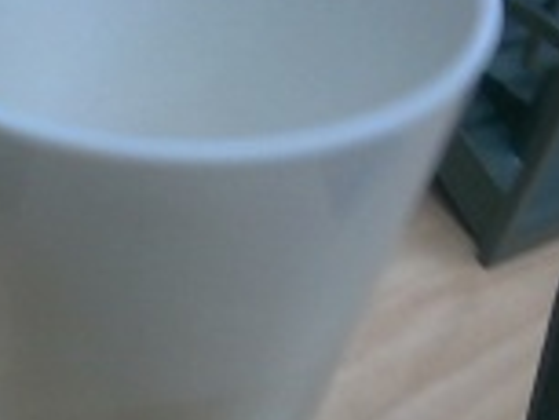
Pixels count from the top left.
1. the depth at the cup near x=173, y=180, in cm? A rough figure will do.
8
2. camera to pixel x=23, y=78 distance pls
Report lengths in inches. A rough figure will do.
5
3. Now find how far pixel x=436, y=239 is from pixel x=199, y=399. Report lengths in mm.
123
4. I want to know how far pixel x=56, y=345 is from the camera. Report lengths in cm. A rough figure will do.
10
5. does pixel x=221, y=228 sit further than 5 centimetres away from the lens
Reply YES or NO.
YES.
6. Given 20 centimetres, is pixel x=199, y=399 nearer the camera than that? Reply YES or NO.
YES.
